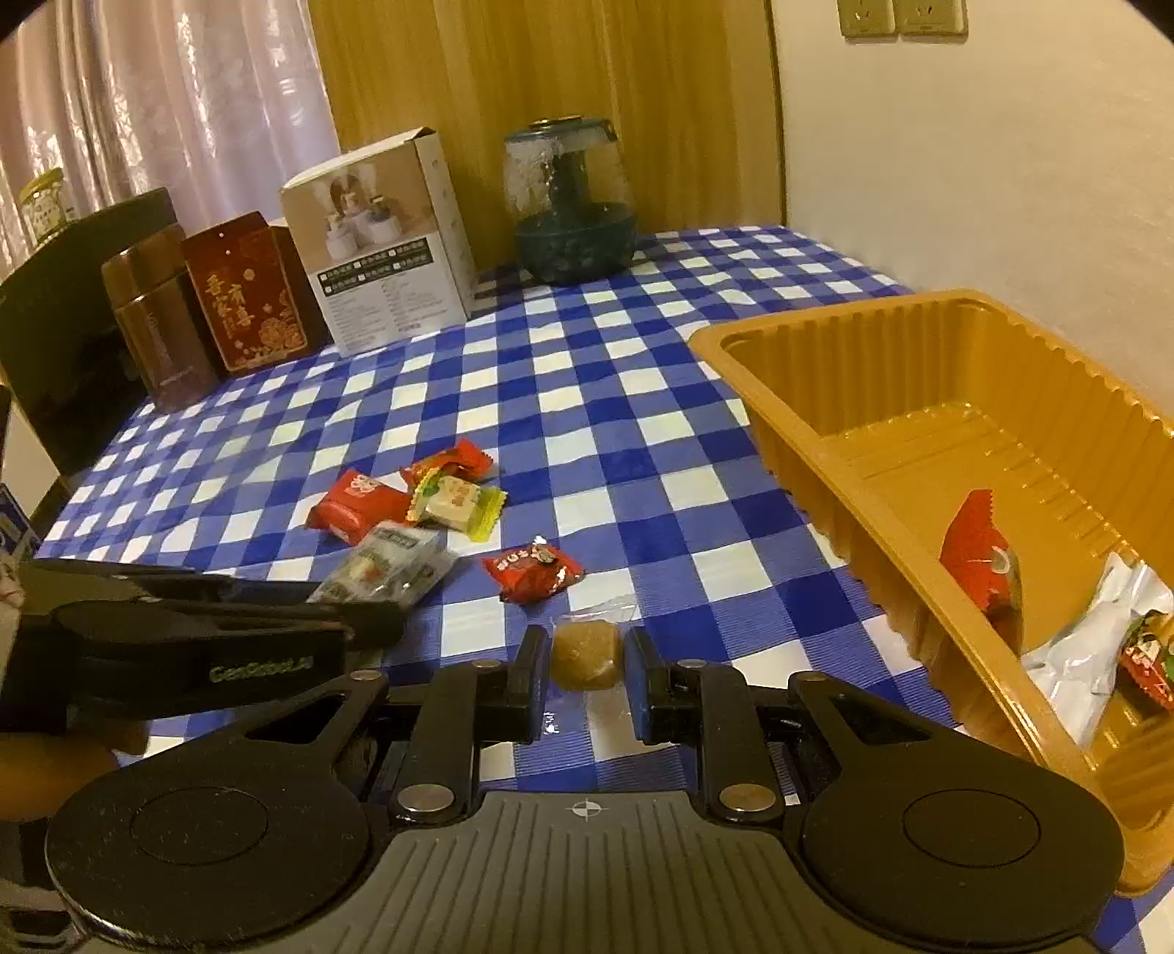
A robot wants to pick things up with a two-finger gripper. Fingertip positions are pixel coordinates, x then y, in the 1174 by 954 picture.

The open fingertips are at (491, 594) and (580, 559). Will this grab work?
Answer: No

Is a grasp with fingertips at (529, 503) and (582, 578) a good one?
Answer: No

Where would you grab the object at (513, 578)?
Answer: [[514, 542], [561, 616]]

